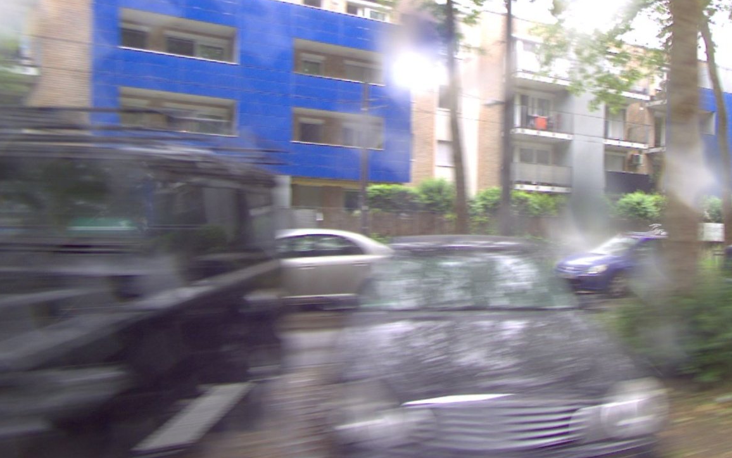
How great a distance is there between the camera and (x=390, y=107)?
92.3 ft

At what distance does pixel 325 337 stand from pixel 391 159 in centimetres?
1770

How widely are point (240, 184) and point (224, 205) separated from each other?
386mm

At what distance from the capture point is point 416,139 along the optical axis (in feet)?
100

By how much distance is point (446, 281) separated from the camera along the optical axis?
20.1 feet

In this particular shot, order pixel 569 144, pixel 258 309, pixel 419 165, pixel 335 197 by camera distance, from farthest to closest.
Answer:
pixel 569 144 → pixel 419 165 → pixel 335 197 → pixel 258 309

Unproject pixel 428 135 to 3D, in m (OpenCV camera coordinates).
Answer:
(3.12, -4.44, 30.86)

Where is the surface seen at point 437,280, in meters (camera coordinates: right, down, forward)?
(0.71, 0.49, 6.10)

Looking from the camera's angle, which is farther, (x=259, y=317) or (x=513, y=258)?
(x=513, y=258)

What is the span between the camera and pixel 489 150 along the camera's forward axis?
3255 centimetres

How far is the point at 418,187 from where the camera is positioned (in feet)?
82.7

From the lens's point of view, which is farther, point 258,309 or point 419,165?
point 419,165

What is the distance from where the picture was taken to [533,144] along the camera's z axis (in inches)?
1334

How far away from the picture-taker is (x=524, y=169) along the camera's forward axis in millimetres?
31547

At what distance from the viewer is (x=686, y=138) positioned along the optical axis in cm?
578

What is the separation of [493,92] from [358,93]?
42.0 ft

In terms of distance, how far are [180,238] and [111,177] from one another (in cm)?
320

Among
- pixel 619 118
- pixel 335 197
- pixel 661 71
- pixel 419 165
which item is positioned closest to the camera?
pixel 661 71

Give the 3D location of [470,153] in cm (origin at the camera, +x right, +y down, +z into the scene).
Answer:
(561, -387, 3301)

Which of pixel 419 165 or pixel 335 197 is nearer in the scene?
pixel 335 197

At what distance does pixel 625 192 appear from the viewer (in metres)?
30.9

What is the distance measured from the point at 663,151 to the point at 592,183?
96.0 ft

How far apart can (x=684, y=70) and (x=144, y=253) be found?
17.1 feet
